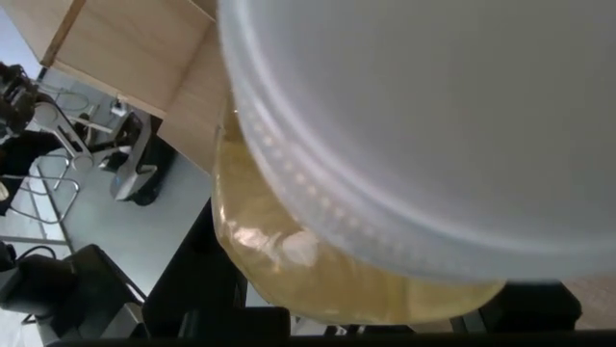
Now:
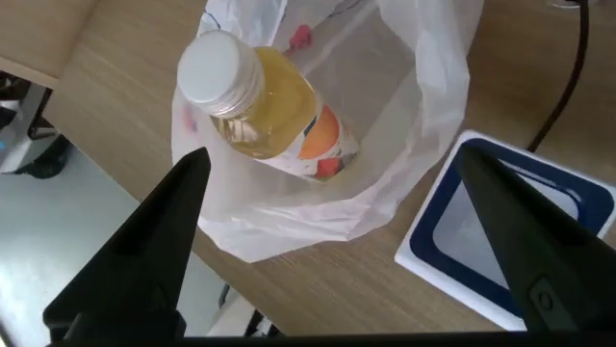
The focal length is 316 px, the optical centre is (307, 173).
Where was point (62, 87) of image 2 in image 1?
[168, 118]
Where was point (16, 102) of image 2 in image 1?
[130, 147]
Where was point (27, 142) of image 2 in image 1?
[134, 176]
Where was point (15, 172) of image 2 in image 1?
[125, 199]
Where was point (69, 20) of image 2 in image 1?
[176, 77]
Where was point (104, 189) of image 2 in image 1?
[185, 212]
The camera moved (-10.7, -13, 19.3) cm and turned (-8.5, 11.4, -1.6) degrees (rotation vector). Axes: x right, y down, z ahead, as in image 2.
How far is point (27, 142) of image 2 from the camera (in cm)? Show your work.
Match in image 1: (134, 176)
Lens distortion: small
With the camera's turn undone = (134, 176) rotated by (8.5, -11.4, 1.6) degrees = (39, 119)
Disparity in y = 119 − 142 = -23 px
Pixels from centre = 119 − 173 = -54 px
Depth = (focal length × move down − pixels from centre × move ahead) ÷ disparity = (316 × (-13) − (-54) × 19.3) ÷ (-23) = (-4108 − (-1042.2)) ÷ (-23) = -3065.8 ÷ (-23) = 133.3 cm
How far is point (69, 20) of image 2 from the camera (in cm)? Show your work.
Match in image 1: (176, 77)
Lens distortion: small
With the camera's turn undone = (176, 77) rotated by (8.5, -11.4, 1.6) degrees = (87, 2)
Disparity in x = 87 − 69 = 18 px
Pixels from centre = 87 − 307 = -220 px
Depth = (focal length × move right − pixels from centre × move ahead) ÷ disparity = (316 × (-10.7) − (-220) × 19.3) ÷ 18 = (-3381.2 − (-4246)) ÷ 18 = 864.8 ÷ 18 = 48.0 cm
